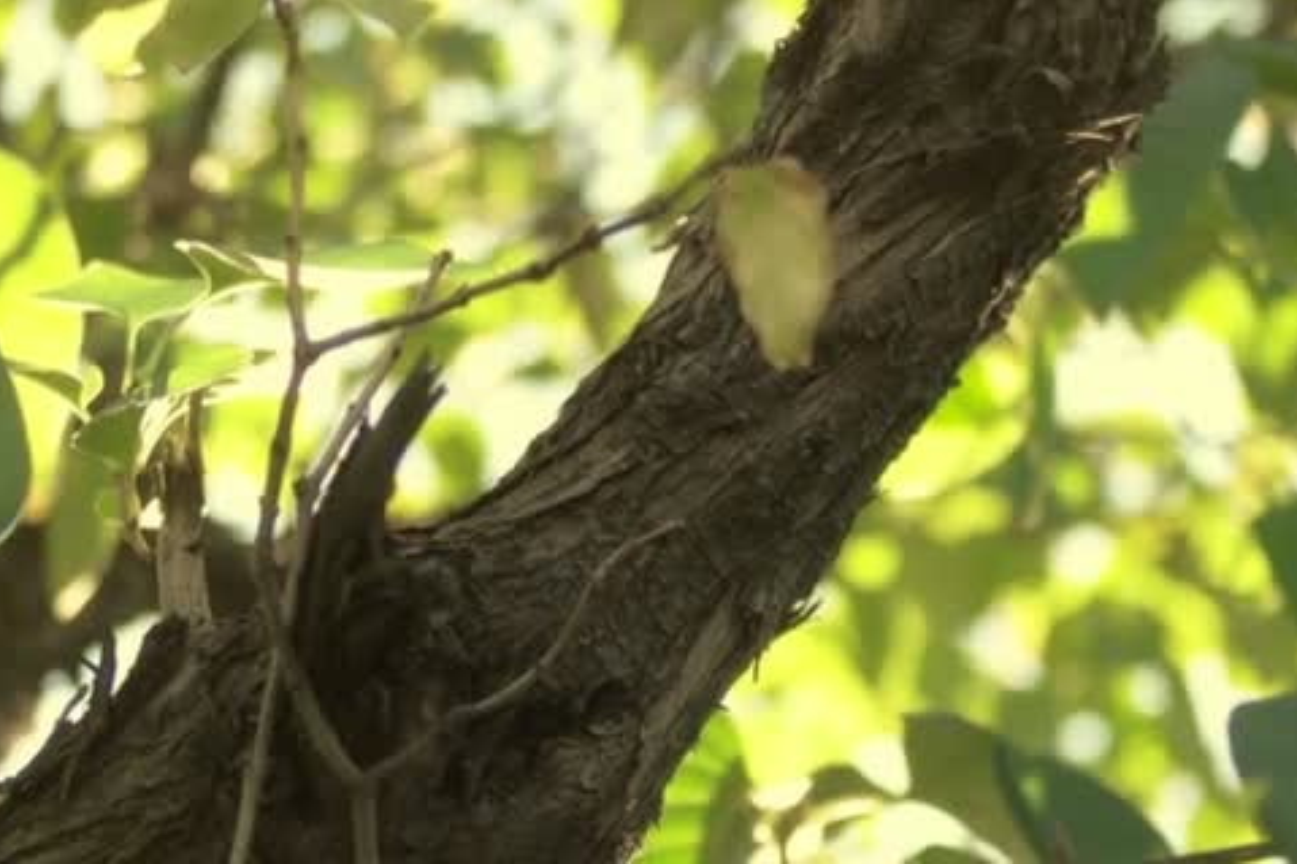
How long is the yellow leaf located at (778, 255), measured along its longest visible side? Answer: 51 millimeters
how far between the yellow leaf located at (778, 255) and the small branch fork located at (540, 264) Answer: 83 millimeters
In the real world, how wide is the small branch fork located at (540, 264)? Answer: 6 millimeters
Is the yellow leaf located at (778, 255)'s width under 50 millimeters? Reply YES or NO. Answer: YES
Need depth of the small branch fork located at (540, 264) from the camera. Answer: 962 millimeters
